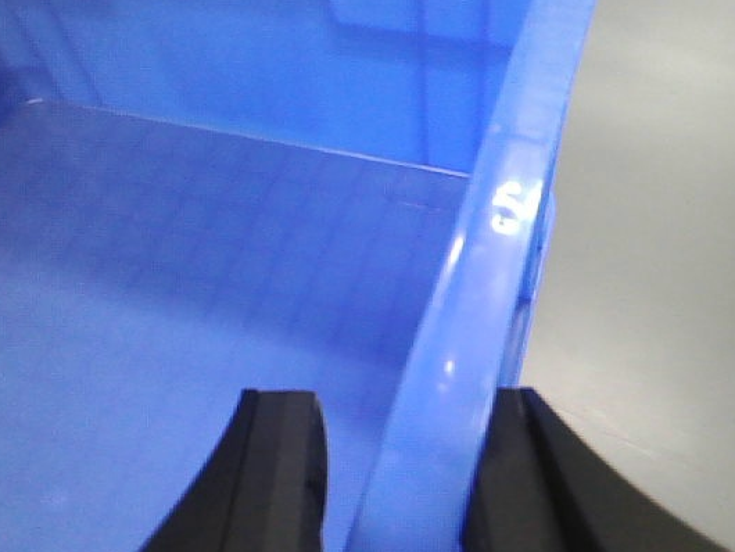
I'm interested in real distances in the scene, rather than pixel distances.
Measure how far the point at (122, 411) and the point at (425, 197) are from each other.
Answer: roughly 17.8 cm
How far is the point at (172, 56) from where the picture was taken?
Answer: roughly 32.8 cm
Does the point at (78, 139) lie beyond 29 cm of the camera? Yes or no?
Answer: yes
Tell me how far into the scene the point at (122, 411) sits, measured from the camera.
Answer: roughly 28.2 cm
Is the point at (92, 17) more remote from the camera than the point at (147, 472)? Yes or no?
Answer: yes
